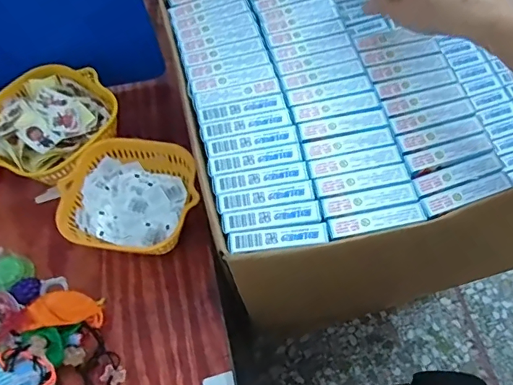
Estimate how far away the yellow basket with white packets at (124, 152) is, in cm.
50.7
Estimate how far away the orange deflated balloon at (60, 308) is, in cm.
46.9
